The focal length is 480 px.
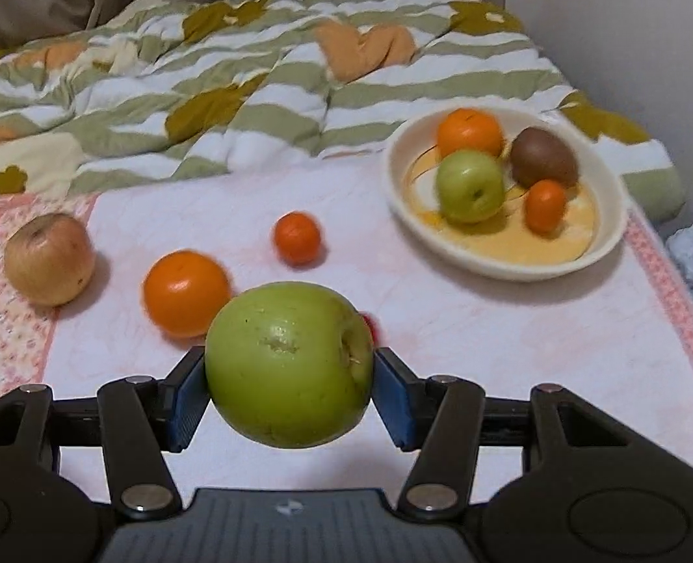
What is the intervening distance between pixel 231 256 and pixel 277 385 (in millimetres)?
259

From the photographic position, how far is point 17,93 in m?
0.837

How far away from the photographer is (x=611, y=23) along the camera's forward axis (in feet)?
2.721

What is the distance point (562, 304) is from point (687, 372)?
11.1 cm

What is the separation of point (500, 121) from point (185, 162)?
446 mm

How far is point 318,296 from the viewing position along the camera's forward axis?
12.8 cm

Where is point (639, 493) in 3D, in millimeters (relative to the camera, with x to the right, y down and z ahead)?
(43, 31, 55)

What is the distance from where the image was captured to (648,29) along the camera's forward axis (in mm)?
725

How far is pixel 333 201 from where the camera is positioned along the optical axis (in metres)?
0.392

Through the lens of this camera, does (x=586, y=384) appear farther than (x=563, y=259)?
No

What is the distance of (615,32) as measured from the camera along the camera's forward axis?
82.8 cm

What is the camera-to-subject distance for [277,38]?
0.987 meters

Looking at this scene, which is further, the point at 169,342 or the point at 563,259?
the point at 563,259

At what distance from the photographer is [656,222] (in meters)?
0.571

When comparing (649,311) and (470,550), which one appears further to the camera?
(649,311)

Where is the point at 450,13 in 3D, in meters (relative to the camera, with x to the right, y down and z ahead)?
(0.267, -0.633, 1.023)

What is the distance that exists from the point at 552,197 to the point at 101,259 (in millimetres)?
355

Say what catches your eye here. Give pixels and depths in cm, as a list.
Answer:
- large round green apple [289,374]: 11.3 cm
